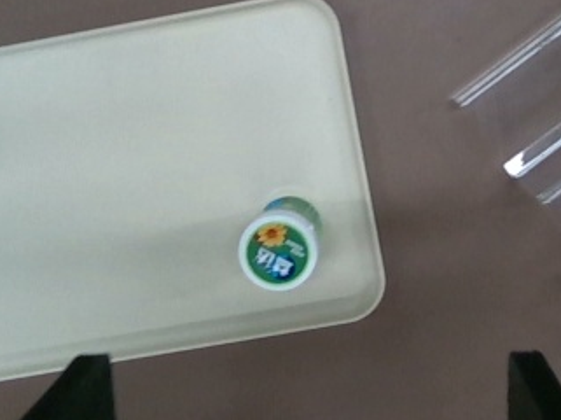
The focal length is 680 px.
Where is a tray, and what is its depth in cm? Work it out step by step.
Location: (91, 195)
Edge pixels: (99, 29), (158, 353)
Span in the image = sqrt((158 - 99)^2 + (353 - 29)^2) = 329 px
True span: about 27.1 cm
Distance from the camera = focal length * true span / span in the image = 680 * 27.1 / 329 = 56.0 cm
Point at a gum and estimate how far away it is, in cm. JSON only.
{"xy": [282, 247], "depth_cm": 45.2}
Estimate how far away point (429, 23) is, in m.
0.537
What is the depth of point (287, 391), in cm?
56.0
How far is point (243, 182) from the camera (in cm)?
54.8
